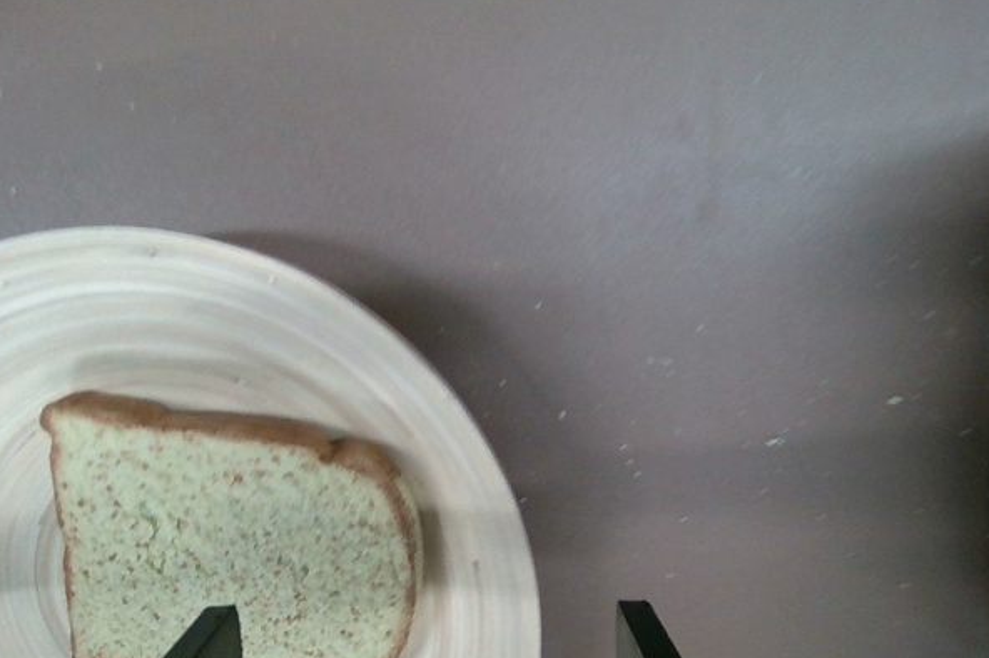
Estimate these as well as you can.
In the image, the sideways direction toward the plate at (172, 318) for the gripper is left.
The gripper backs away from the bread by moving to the right.
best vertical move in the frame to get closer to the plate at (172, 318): up
